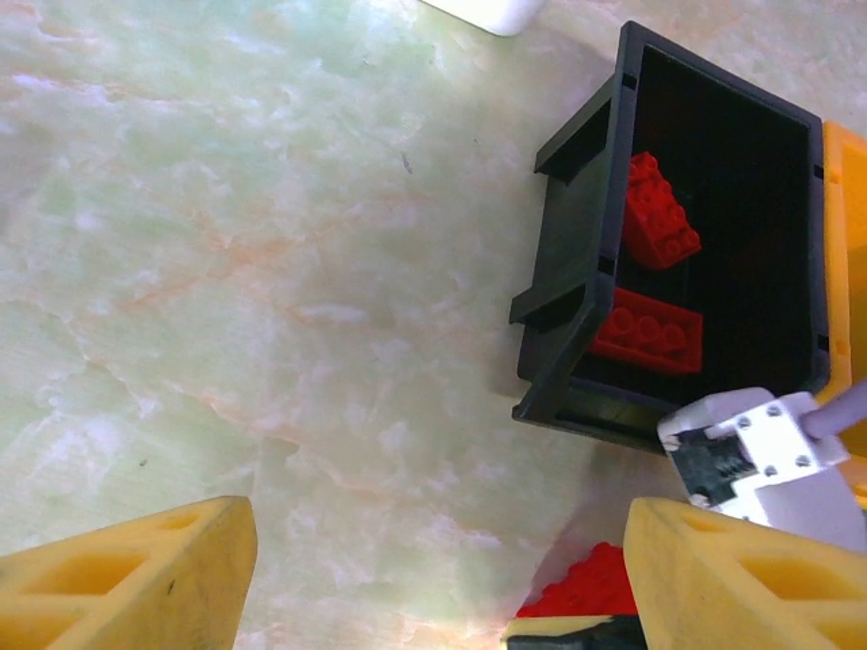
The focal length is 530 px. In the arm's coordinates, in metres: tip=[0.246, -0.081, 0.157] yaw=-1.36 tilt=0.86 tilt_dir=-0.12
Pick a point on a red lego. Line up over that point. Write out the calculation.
Red lego: at (654, 335)
Going straight down, the gripper lands at: (321, 483)
Gap right in the picture: about 0.158 m
Gap up in the picture: about 0.075 m
Picture right, in the arm's axes = (cos(yaw), sin(yaw)) = (cos(-1.36), sin(-1.36)) = (0.209, -0.978)
Picture up, in the arm's axes = (-sin(yaw), cos(yaw)) = (0.978, 0.209)
Move = gap right * picture right + gap up * picture up = 0.158 * (0.209, -0.978) + 0.075 * (0.978, 0.209) = (0.106, -0.139) m
New position = tip + move = (0.246, -0.081) + (0.106, -0.139) = (0.352, -0.220) m
Length of the move = sqrt(0.106^2 + (-0.139)^2) = 0.175 m
Lined up before moving (within 0.02 m)? 0.175 >= 0.02, so no
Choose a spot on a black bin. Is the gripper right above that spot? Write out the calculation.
Black bin: at (736, 149)
Going straight down, the gripper lands at: (321, 483)
Gap right in the picture: about 0.200 m
Gap up in the picture: about 0.176 m
Picture right, in the arm's axes = (cos(yaw), sin(yaw)) = (cos(-1.36), sin(-1.36)) = (0.209, -0.978)
Picture up, in the arm's axes = (-sin(yaw), cos(yaw)) = (0.978, 0.209)
Move = gap right * picture right + gap up * picture up = 0.200 * (0.209, -0.978) + 0.176 * (0.978, 0.209) = (0.214, -0.159) m
New position = tip + move = (0.246, -0.081) + (0.214, -0.159) = (0.460, -0.240) m
Length of the move = sqrt(0.214^2 + (-0.159)^2) = 0.267 m
Lined up (within 0.02 m)? 0.267 >= 0.02, so no
